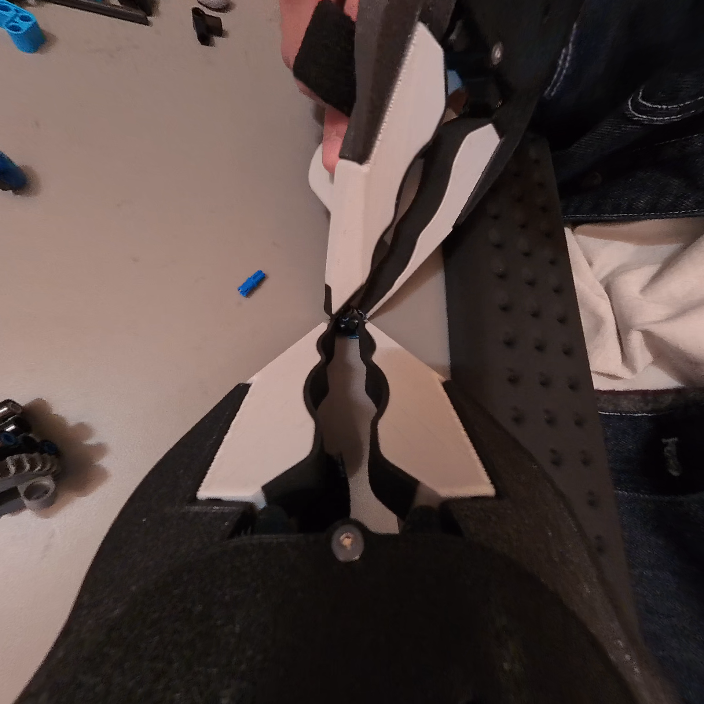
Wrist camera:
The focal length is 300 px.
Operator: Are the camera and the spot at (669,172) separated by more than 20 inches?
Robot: no
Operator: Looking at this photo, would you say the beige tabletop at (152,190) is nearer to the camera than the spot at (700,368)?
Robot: yes
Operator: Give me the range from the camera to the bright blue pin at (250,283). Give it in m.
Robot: Relative to the camera, the bright blue pin at (250,283) sits at a depth of 0.144 meters.
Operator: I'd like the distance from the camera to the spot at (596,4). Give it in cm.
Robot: In camera coordinates, the spot at (596,4) has a depth of 17.0 centimeters.
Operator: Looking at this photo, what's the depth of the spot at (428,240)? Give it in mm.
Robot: From the viewpoint of this photo, the spot at (428,240) is 141 millimeters away.
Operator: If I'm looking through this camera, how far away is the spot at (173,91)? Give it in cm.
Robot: Seen from the camera, the spot at (173,91) lies at a depth of 16.1 centimeters.
